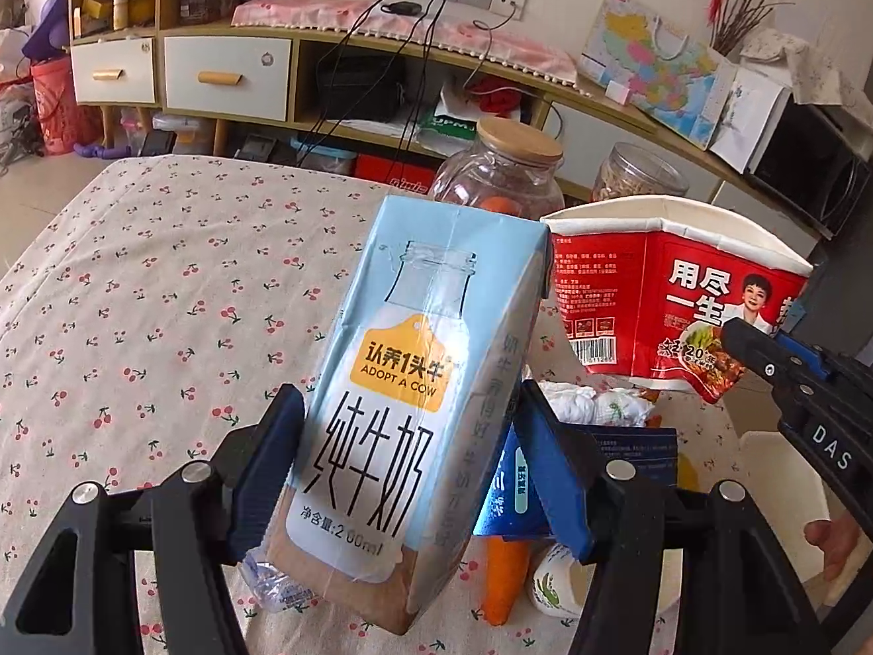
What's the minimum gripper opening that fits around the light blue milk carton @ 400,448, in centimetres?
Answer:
Probably around 4.7 cm.
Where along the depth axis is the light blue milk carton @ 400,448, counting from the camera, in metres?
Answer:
Its depth is about 0.088 m.
